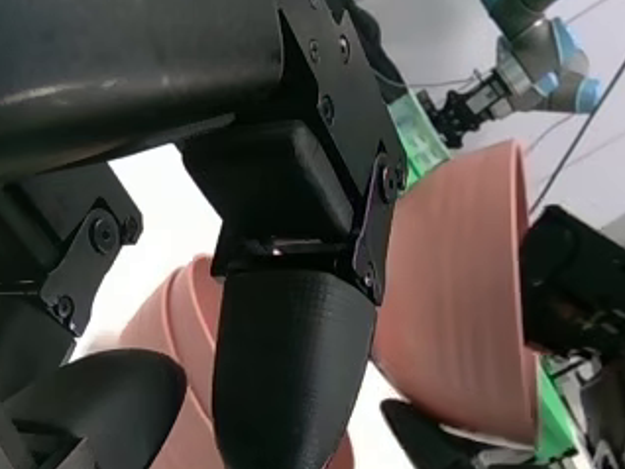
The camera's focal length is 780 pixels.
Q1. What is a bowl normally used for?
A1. A bowl is normally used for holding food or liquids.

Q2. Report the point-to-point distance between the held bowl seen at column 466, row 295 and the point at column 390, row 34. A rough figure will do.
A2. About 1.8 metres.

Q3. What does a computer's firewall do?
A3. A firewall filters network traffic to block unwanted connections.

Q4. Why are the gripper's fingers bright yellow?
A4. The gripper's fingers are actually black, not yellow.

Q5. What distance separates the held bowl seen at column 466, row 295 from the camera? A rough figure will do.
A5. Close to 0.3 metres.

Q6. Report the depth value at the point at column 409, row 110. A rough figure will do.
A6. It's roughly 1.2 metres from the lens.

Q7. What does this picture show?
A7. A close-up from a robot's wrist shows black gripper fingers among pink bowl-like containers, with another robot arm in the background.

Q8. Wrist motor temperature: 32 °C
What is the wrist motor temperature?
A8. The wrist motor temperature is 32 °C.

